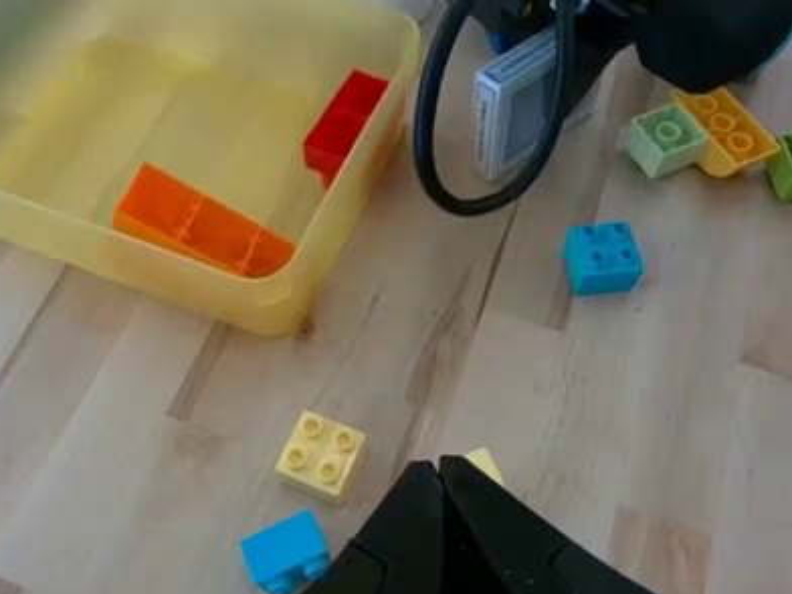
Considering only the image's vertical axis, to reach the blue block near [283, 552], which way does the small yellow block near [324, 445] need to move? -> down
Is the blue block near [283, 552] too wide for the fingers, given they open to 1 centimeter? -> Yes.
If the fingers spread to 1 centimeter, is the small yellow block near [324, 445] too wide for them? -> Yes.
